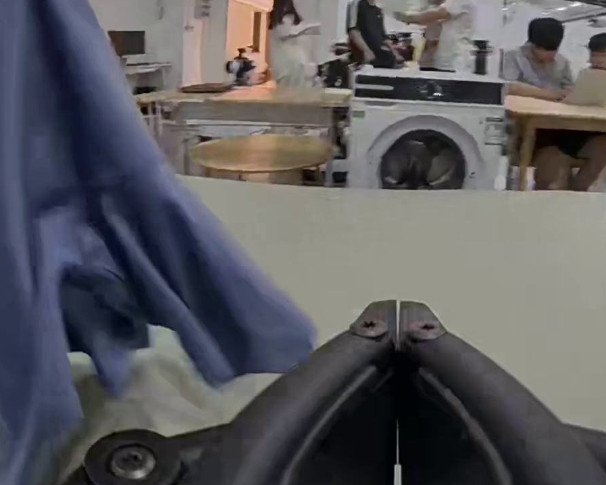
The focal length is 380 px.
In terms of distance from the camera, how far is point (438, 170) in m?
1.408

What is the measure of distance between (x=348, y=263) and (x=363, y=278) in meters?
0.052

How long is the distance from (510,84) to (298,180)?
126.6 cm

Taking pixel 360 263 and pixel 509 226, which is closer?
pixel 360 263

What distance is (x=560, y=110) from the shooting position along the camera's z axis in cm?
125.2

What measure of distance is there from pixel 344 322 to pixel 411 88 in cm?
104.0

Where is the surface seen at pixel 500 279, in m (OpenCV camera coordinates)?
(0.305, 0.072, 0.558)

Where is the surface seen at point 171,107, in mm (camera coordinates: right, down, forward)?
(-615, -566, 1617)

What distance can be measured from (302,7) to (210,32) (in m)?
1.698

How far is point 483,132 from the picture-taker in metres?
1.258

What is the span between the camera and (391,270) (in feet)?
2.009

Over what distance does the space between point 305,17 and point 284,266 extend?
20.102ft

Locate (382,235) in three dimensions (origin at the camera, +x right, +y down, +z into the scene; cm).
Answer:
(15.2, -1.2, 73.5)

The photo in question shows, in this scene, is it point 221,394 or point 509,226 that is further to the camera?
point 509,226

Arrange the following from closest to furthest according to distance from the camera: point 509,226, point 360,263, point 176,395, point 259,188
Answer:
point 176,395 → point 360,263 → point 509,226 → point 259,188

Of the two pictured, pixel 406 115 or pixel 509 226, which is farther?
pixel 406 115

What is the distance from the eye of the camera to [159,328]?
48.7cm

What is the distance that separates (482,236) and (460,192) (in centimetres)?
27.7

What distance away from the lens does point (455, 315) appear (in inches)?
19.43

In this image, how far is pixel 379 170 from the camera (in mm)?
1429

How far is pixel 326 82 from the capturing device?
2.651 meters

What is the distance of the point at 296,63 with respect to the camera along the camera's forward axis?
282.3 centimetres

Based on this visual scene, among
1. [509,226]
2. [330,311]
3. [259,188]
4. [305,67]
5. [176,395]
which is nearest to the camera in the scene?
[176,395]
